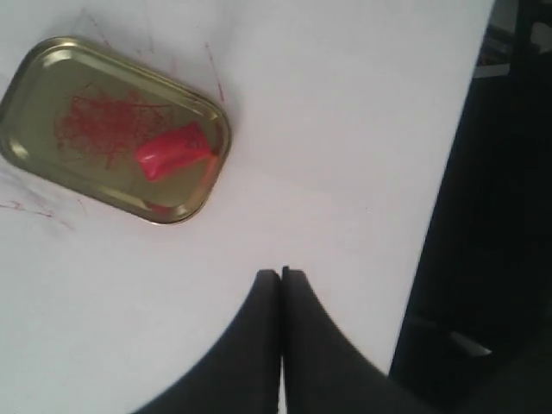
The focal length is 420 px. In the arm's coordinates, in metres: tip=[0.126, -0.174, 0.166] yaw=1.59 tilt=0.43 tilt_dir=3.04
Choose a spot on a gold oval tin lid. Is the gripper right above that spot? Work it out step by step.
Gold oval tin lid: pixel (81, 107)
Going straight down, the gripper lands at: (264, 252)
Error right in the picture: about -0.114 m
Error up in the picture: about 0.092 m
Picture right, in the arm's axes = (cos(yaw), sin(yaw)) = (cos(1.59), sin(1.59)) = (-0.019, 1.000)
Picture up, in the arm's axes = (-sin(yaw), cos(yaw)) = (-1.000, -0.019)
Move = error right * picture right + error up * picture up = -0.114 * (-0.019, 1.000) + 0.092 * (-1.000, -0.019) = (-0.090, -0.116) m
New position = tip + move = (0.126, -0.174) + (-0.090, -0.116) = (0.036, -0.290) m
Distance to move = sqrt((-0.090)^2 + (-0.116)^2) = 0.147 m
Lined up (within 0.02 m)? 0.147 >= 0.02, so no
